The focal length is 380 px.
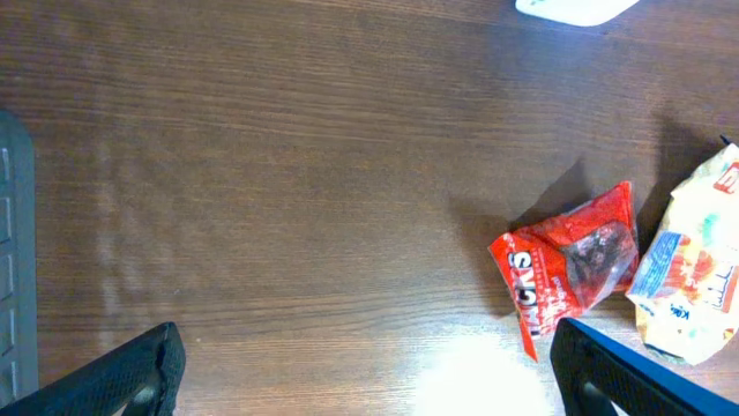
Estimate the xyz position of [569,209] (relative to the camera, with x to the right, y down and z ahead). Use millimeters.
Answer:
(194, 1, 365)

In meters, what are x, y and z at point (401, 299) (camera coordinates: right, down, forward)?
(0.027, 0.083, 0.345)

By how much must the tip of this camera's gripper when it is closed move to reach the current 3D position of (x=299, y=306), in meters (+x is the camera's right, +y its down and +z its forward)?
(-0.062, 0.052, 0.233)

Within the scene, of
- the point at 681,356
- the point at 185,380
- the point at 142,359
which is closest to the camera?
the point at 142,359

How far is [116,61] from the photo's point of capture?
0.28m

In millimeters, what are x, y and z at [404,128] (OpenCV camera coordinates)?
(29, -70, 326)

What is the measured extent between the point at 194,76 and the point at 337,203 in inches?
5.94

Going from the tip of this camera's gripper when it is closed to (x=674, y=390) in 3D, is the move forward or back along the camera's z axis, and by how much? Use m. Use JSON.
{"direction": "back", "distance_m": 0.034}

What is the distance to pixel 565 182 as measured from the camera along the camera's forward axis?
0.36m

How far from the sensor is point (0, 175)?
0.25m

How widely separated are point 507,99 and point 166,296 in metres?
0.34

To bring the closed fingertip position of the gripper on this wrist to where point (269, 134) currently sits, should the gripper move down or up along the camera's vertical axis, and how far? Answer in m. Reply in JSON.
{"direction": "up", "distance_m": 0.094}

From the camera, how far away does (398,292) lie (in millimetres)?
344

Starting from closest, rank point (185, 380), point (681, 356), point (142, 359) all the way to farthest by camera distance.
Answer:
1. point (142, 359)
2. point (185, 380)
3. point (681, 356)

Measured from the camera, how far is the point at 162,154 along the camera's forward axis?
294 mm

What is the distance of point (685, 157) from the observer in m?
0.38

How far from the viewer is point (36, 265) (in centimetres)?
28.7

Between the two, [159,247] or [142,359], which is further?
[159,247]

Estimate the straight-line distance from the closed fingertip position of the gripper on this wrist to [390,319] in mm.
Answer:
260

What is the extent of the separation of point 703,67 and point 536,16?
19.2 centimetres

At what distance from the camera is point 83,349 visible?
30.0cm

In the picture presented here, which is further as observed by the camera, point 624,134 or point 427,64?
point 624,134

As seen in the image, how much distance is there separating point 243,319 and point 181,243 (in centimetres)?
8.2

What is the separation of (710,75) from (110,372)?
52.5 cm

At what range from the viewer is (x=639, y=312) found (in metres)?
0.35

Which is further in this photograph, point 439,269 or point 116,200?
point 439,269

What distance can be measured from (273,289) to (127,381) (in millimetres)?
251
